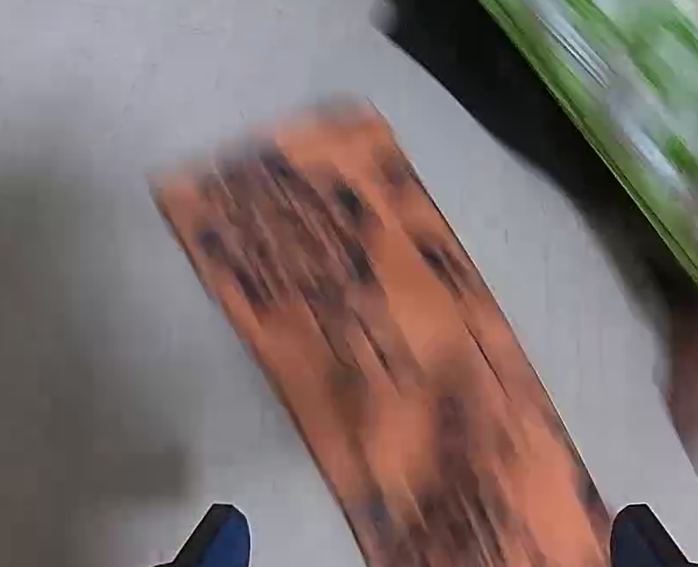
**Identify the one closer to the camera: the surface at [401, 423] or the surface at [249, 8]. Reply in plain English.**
Of the surface at [401, 423] and the surface at [249, 8], nearest the camera position is the surface at [401, 423].

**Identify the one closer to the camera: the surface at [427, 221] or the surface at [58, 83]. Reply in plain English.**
Of the surface at [427, 221] and the surface at [58, 83], nearest the camera position is the surface at [58, 83].

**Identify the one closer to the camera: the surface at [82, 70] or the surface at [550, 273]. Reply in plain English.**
Of the surface at [82, 70] and the surface at [550, 273], nearest the camera position is the surface at [82, 70].

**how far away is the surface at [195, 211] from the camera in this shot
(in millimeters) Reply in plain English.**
The range from the camera to the surface at [195, 211] is 178 mm.

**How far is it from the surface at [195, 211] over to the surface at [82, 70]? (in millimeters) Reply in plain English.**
The surface at [195, 211] and the surface at [82, 70] are 76 mm apart.

